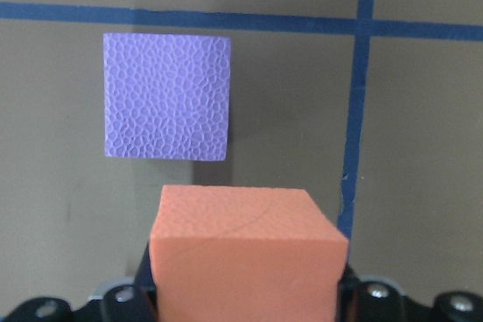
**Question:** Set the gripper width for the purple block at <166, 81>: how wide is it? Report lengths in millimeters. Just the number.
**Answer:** 57

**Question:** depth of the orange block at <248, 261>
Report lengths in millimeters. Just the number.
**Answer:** 119

